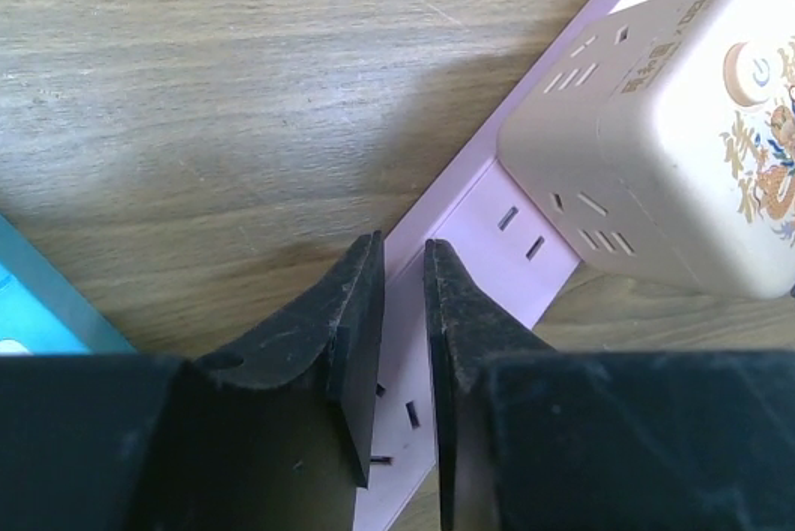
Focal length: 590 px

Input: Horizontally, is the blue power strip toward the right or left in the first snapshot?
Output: Left.
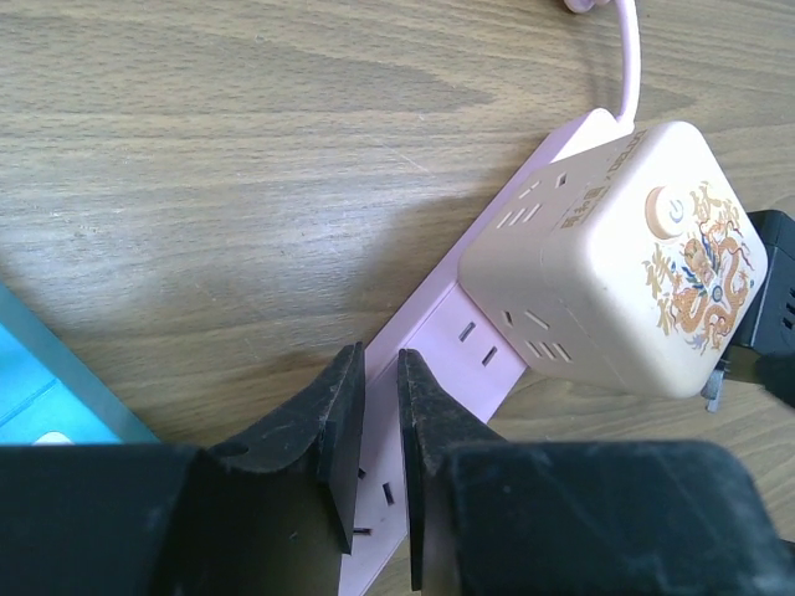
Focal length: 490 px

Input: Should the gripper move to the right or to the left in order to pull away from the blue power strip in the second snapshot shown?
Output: Right.
